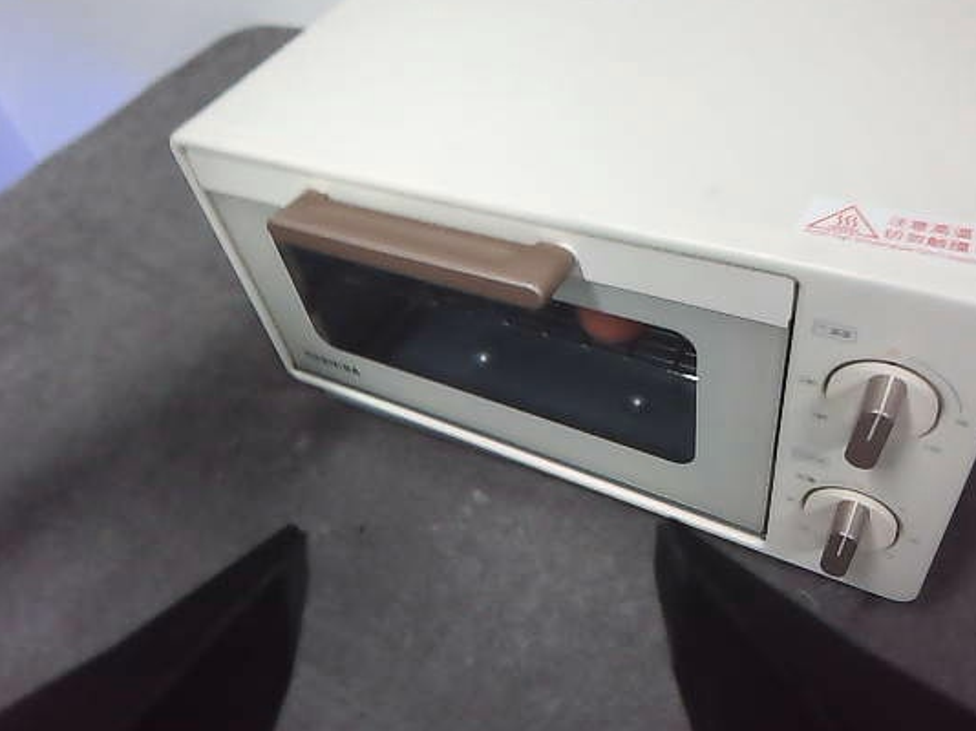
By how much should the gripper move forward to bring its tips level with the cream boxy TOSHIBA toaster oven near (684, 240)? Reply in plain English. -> The along-axis distance from the fingertips to the cream boxy TOSHIBA toaster oven near (684, 240) works out to 17.4 cm.
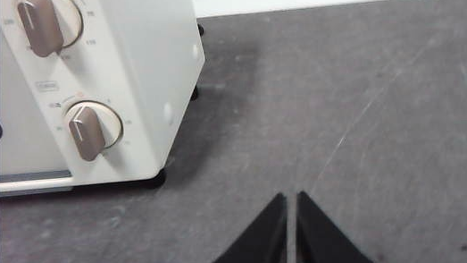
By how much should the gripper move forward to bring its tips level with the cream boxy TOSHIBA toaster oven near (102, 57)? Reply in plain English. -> The along-axis distance from the fingertips to the cream boxy TOSHIBA toaster oven near (102, 57) works out to 13.5 cm.
